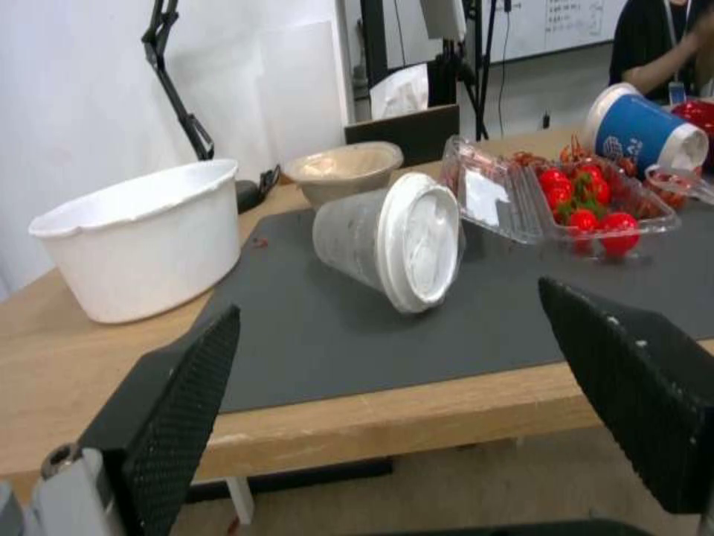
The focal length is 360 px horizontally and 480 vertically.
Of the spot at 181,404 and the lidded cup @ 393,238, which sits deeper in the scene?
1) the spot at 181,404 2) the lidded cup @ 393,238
2)

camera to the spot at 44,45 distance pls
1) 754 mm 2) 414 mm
1)

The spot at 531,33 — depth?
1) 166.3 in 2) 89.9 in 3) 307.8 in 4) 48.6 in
2)

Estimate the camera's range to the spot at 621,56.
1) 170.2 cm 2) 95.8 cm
1)

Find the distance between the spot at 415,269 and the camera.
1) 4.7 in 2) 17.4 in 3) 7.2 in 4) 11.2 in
4)

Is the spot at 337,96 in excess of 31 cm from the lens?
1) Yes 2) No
1)

